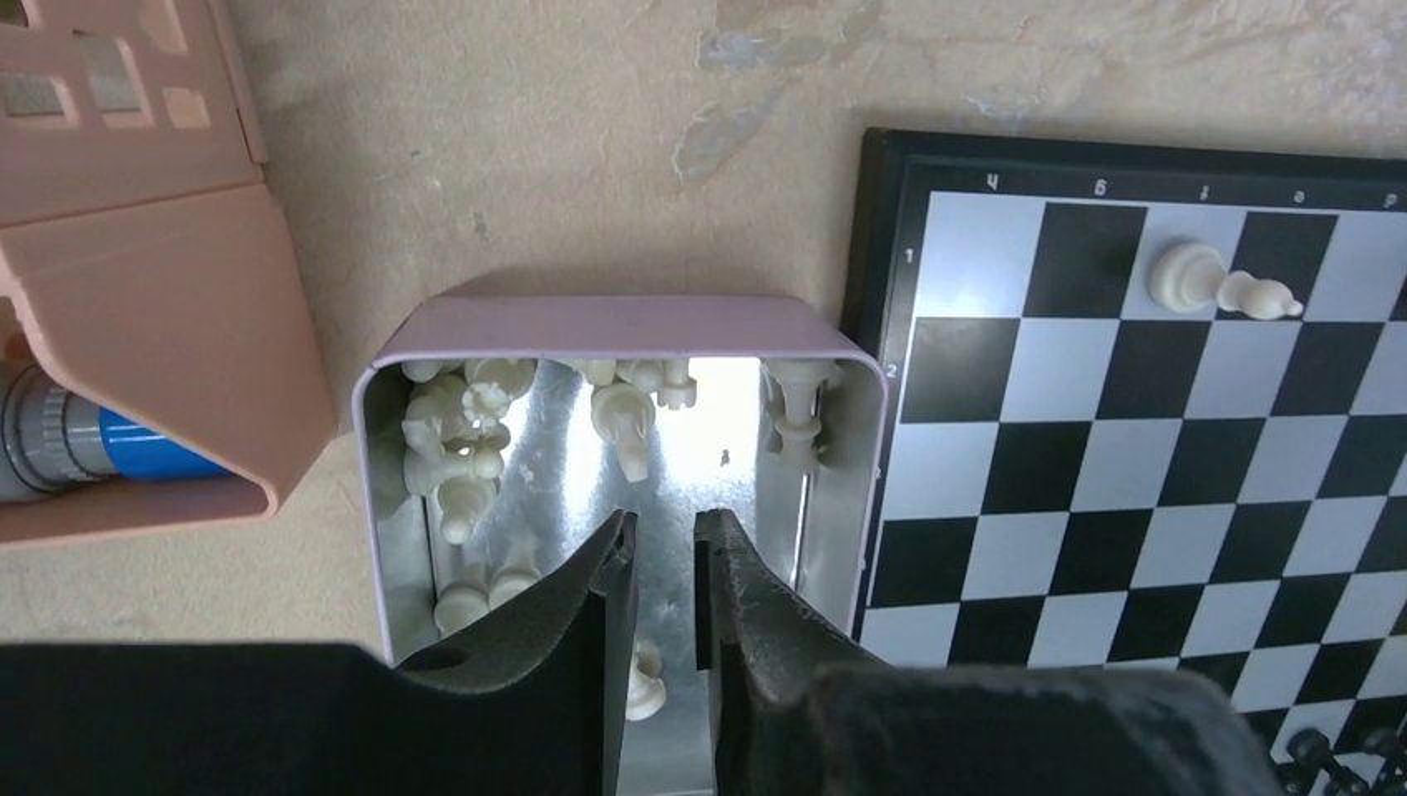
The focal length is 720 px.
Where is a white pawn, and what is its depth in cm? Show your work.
Location: (623, 410)
Edge pixels: (623, 383), (623, 470)
Size in the image = 470 - 383 = 87 px
Physical size: about 2.3 cm
Distance = focal length * physical size / size in the image = 720 * 2.3 / 87 = 19.0 cm
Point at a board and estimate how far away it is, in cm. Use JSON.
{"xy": [1140, 504], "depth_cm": 23.1}
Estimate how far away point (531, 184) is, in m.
0.180
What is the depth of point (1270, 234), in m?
0.202
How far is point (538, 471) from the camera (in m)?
0.205
